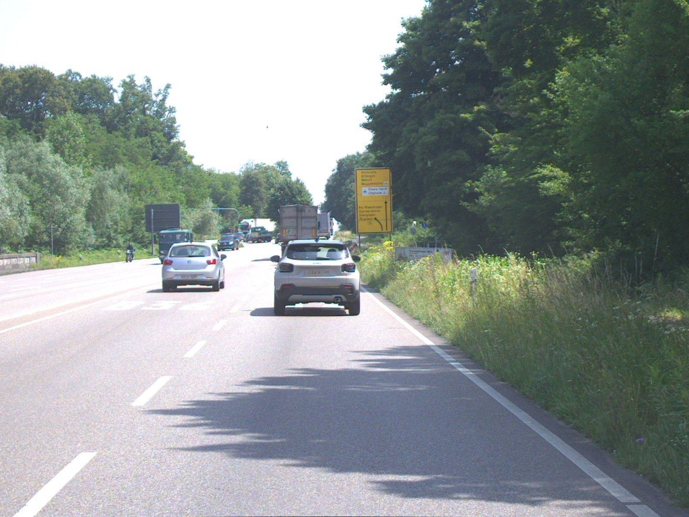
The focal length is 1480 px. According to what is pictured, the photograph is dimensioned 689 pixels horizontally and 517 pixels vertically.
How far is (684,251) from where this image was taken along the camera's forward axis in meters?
42.5

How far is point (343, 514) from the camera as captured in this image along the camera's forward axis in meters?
8.42

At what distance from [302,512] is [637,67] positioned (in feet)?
107

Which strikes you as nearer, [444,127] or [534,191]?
[534,191]

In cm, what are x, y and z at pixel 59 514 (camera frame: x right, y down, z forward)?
(-161, 144, 833)

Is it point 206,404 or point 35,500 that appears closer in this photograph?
point 35,500

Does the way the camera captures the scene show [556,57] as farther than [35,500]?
Yes

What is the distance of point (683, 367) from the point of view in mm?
10307

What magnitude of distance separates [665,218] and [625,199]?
1251mm

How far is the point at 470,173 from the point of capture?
77567mm

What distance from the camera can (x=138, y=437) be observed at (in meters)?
11.7

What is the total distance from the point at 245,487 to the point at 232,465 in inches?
37.9

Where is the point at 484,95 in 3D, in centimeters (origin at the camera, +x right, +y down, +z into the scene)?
(742, -857, 7819)

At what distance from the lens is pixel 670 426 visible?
990 cm

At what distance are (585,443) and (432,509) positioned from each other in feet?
10.1

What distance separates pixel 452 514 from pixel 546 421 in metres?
4.67

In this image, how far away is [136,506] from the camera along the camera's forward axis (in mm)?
8707

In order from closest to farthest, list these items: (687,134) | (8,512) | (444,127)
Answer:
(8,512) → (687,134) → (444,127)

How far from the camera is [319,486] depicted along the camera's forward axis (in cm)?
935

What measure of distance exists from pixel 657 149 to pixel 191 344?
66.7 ft

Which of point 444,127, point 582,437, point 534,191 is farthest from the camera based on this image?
point 444,127

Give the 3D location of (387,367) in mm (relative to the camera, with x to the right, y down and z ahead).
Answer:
(539, 1350, 18425)

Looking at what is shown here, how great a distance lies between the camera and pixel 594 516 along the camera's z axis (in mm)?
8374
